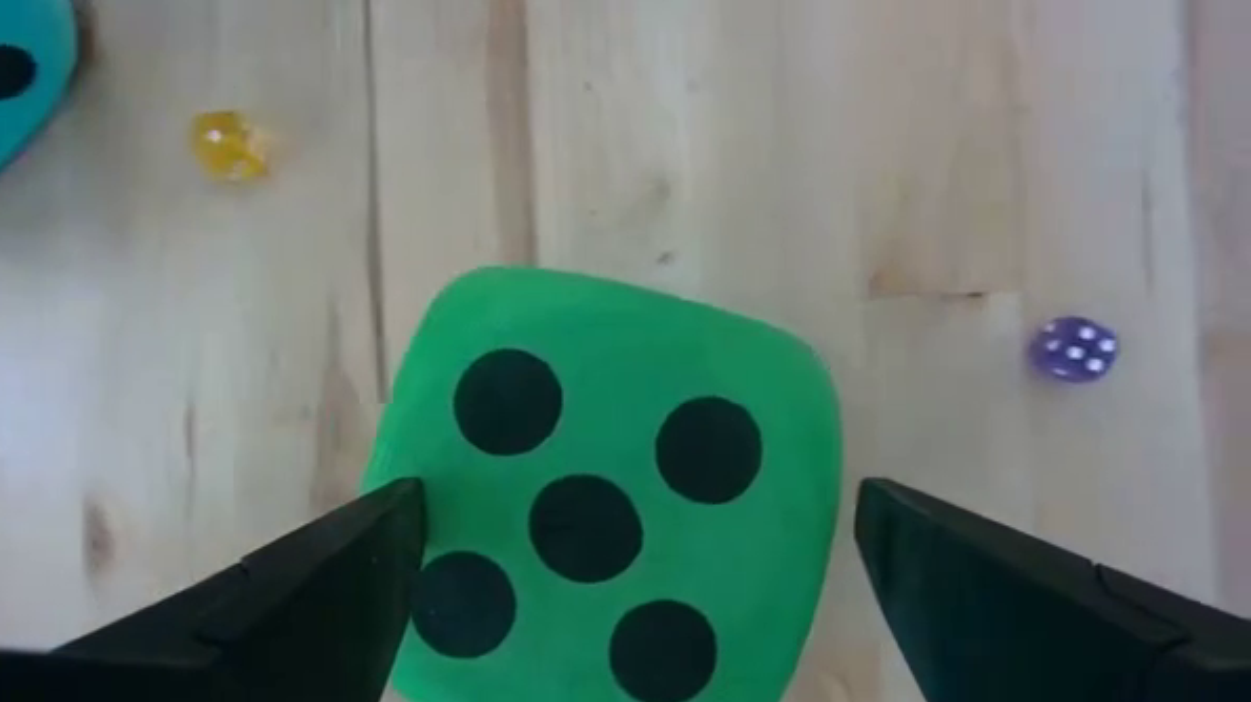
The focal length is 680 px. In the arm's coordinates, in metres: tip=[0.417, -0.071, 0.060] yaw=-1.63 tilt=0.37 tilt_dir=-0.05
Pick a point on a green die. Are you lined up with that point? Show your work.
Green die: pixel (612, 419)
Where the gripper would land: (647, 502)
Error right in the image ≈ -0.006 m
Error up in the image ≈ 0.014 m
Image right, in the arm's axes = (cos(yaw), sin(yaw)) = (cos(-1.63), sin(-1.63)) = (-0.059, -0.998)
Image up, in the arm's axes = (-sin(yaw), cos(yaw)) = (0.998, -0.059)
Move = error right · image right + error up · image up = -0.006 · (-0.059, -0.998) + 0.014 · (0.998, -0.059) = (0.014, 0.005) m
New position = tip + move = (0.417, -0.071) + (0.014, 0.005) = (0.431, -0.066) m
Length of the move = √(0.014² + 0.005²) = 0.015 m
Lined up (within 0.02 m)? 0.015 < 0.02, so yes
